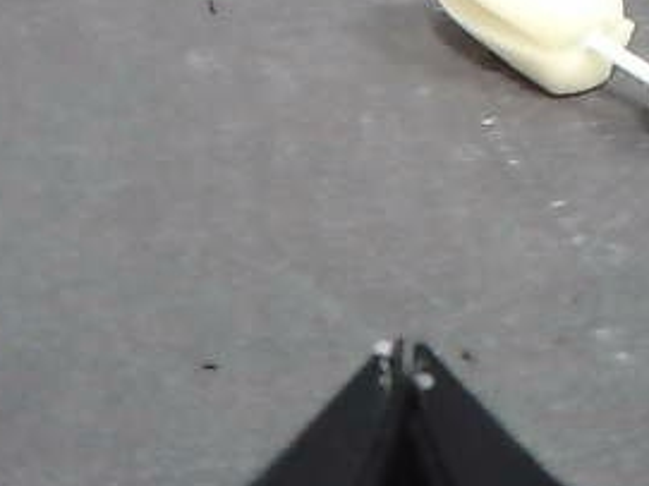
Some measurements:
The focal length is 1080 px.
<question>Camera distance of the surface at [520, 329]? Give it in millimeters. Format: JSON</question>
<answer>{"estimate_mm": 318}</answer>
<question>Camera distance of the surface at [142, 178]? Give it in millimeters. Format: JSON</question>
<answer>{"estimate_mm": 387}</answer>
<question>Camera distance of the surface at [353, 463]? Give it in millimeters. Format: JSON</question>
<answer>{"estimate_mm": 100}</answer>
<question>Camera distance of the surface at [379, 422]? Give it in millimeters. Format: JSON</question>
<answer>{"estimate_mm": 110}</answer>
